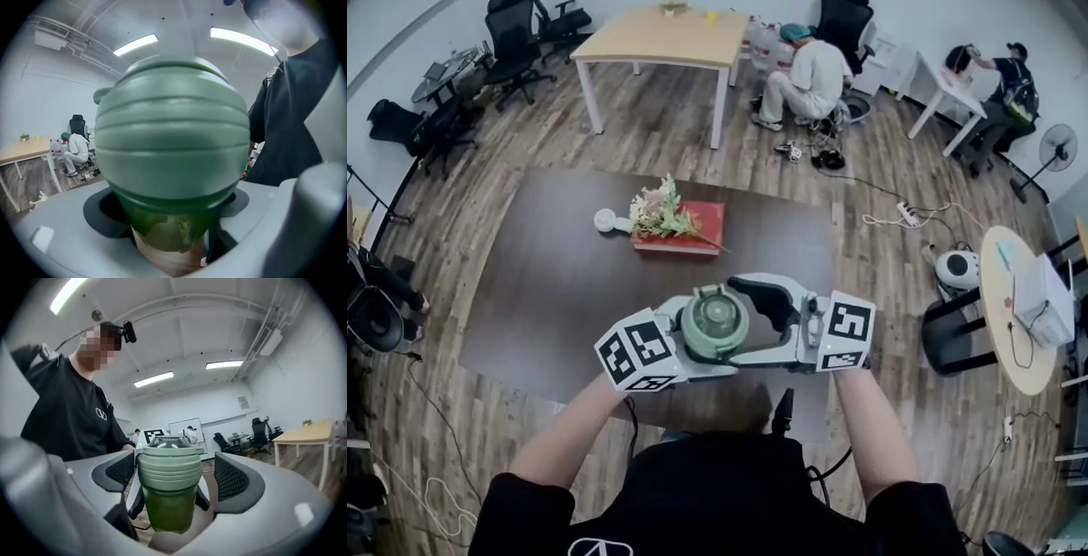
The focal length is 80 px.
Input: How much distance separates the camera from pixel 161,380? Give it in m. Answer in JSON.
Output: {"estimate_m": 3.22}
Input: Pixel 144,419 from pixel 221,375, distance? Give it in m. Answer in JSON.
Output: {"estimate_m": 4.04}
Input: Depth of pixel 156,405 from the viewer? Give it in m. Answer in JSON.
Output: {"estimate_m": 3.70}
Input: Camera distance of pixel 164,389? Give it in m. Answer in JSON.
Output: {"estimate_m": 3.51}
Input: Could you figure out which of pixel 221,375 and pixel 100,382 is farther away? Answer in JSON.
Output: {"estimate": "pixel 221,375"}
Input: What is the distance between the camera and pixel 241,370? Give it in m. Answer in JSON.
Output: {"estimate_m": 2.48}
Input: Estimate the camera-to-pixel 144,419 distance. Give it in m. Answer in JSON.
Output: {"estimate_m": 3.67}
